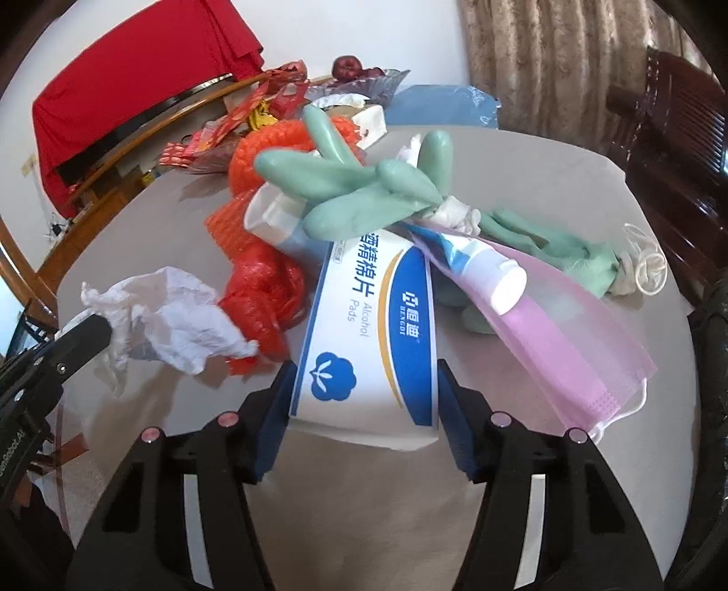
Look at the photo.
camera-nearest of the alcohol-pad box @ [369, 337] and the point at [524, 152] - The alcohol-pad box @ [369, 337]
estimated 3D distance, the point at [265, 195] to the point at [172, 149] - 0.443 m
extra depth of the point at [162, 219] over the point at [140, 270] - 0.106 m
